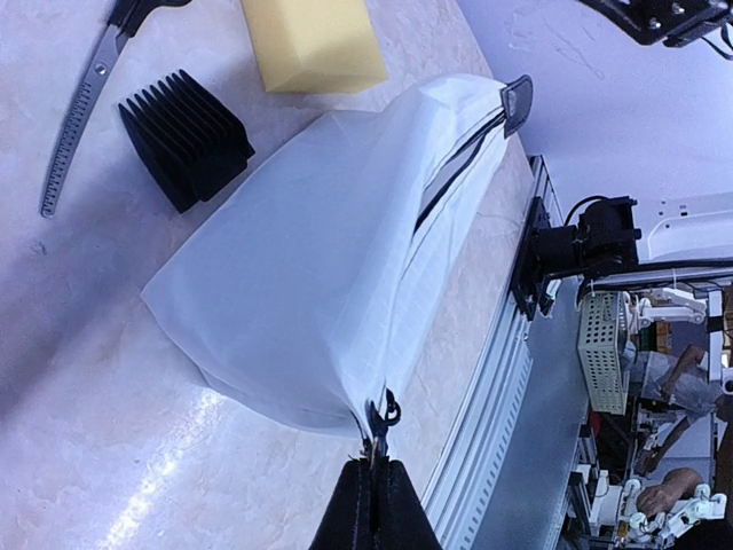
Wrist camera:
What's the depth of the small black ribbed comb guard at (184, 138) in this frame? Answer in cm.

Approx. 15.8 cm

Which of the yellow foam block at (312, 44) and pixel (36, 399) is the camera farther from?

The yellow foam block at (312, 44)

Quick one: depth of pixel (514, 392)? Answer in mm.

Approx. 437 mm

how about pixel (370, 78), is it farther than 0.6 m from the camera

No

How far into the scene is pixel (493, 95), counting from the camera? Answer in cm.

Approx. 17.4 cm

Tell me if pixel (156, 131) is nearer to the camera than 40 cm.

Yes

